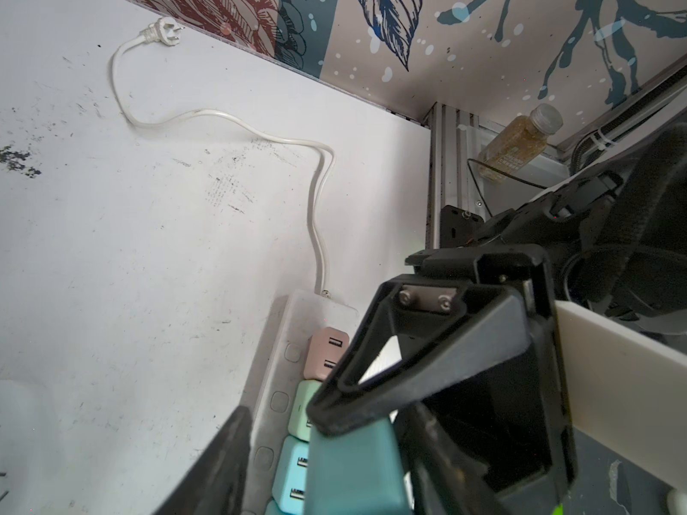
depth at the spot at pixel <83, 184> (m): 0.298
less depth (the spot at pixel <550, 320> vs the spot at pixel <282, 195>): spot at pixel <550, 320>
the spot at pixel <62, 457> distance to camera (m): 0.226
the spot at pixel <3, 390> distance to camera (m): 0.207
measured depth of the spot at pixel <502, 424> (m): 0.129
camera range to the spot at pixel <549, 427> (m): 0.115
